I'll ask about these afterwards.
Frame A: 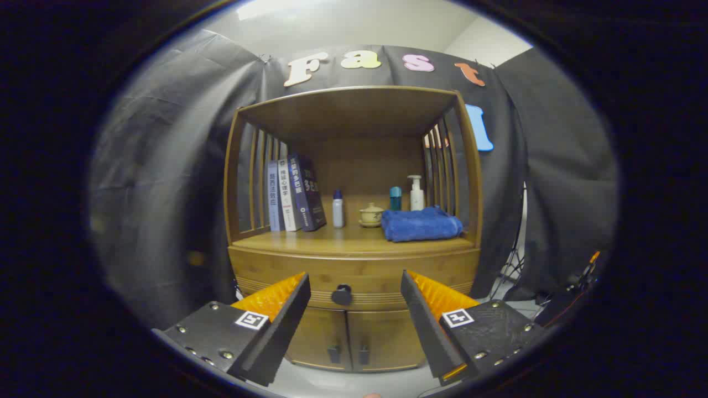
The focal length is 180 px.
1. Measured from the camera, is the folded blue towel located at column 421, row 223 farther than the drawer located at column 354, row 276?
Yes
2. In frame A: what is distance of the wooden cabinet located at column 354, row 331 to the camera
Depth: 31.8 cm.
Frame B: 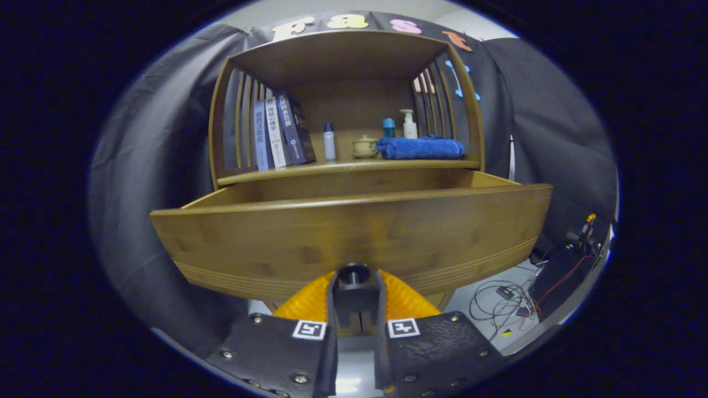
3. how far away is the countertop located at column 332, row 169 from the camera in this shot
Depth: 28.7 cm.
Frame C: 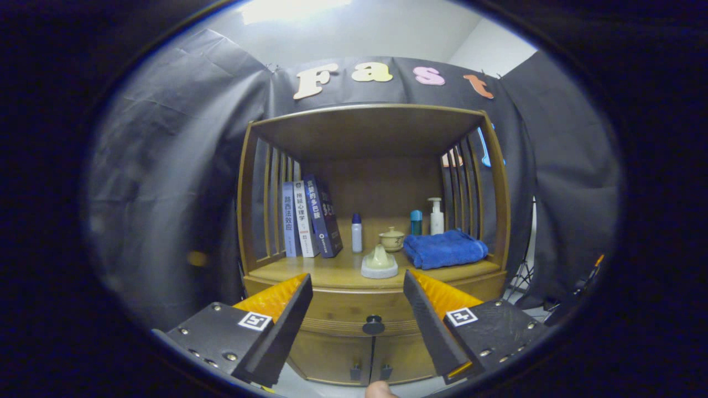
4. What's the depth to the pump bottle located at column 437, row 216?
54.1 cm.
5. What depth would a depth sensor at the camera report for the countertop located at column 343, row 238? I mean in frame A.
Maybe 42.4 cm.
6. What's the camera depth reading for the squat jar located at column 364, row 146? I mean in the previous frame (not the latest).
50.9 cm or so.
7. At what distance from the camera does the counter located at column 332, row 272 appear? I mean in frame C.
That's 37.1 cm.
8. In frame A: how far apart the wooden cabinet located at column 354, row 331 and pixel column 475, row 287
The distance is about 85.3 cm.
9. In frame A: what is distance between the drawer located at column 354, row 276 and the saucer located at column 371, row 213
It comes to 28.0 cm.
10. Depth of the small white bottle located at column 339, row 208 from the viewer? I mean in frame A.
The depth is 58.0 cm.
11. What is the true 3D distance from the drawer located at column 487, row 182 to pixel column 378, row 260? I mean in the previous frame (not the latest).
Looks like 25.6 cm.
